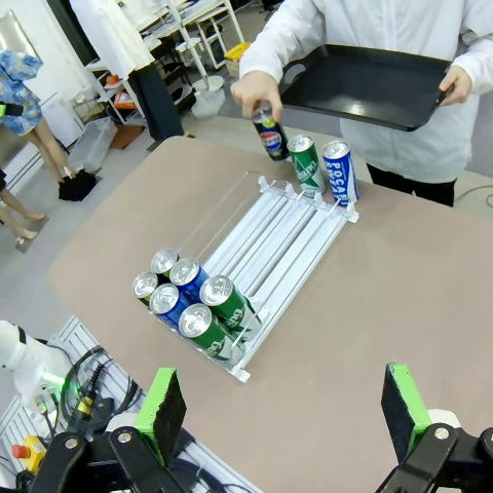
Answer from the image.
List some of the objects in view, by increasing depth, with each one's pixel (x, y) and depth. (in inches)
1. green soda can: [197, 324], 19.7 in
2. green soda can: [220, 294], 20.5 in
3. blue soda can: [167, 304], 21.1 in
4. blue soda can: [187, 273], 22.0 in
5. blue soda can: [337, 154], 25.8 in
6. green soda can: [302, 149], 26.8 in
7. white can rack: [268, 238], 29.1 in
8. clear plastic bin: [90, 149], 109.5 in

